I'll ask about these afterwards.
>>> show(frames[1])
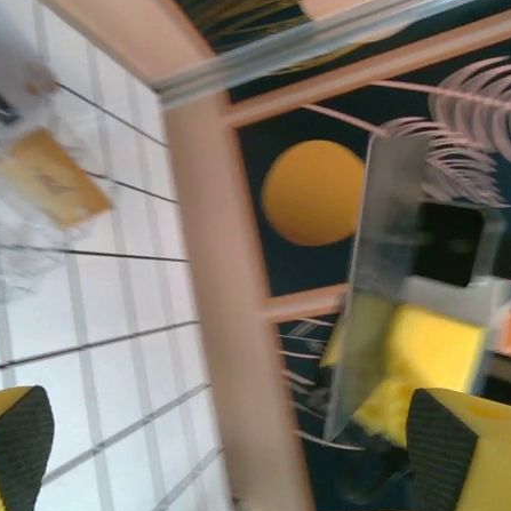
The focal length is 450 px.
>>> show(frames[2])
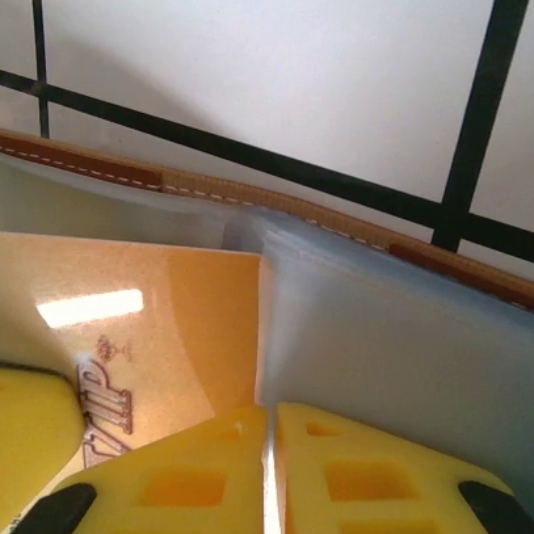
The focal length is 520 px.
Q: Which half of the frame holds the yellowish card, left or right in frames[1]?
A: left
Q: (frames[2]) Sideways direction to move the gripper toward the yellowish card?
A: left
